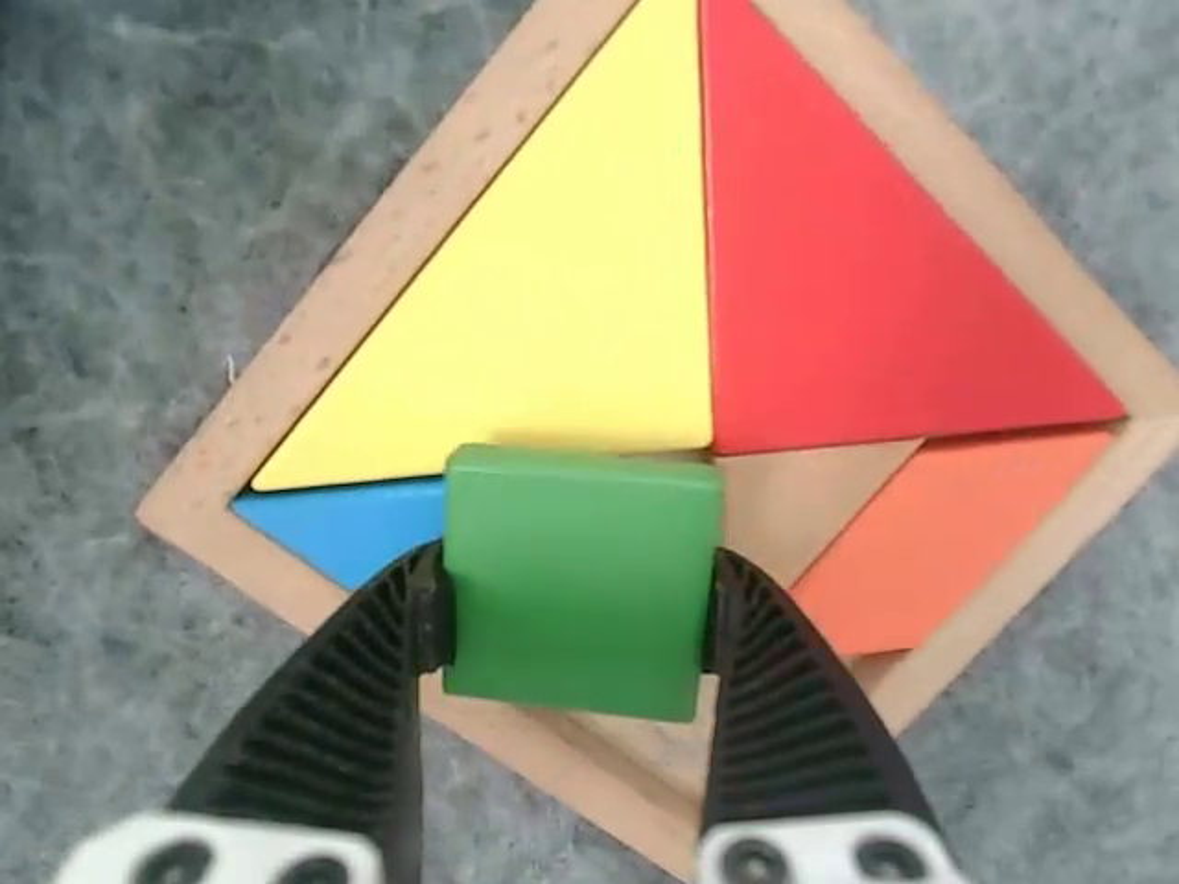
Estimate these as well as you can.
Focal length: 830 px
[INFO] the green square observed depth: 11 centimetres
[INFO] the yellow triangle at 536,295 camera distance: 12 centimetres
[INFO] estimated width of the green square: 4 centimetres
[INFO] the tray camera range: 12 centimetres
